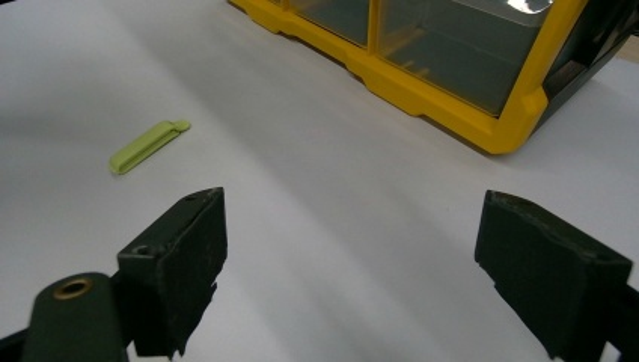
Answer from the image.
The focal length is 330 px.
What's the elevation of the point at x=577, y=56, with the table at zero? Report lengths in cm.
5.4 cm.
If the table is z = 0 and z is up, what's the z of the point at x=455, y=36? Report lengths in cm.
6.5 cm.
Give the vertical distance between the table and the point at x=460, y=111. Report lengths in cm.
2.3 cm.
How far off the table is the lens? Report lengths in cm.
17.8 cm.
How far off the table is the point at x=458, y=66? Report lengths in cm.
4.7 cm.
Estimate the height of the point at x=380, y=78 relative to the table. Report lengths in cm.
1.8 cm.
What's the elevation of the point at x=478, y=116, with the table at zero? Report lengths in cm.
2.4 cm.
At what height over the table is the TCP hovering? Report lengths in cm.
8.4 cm.
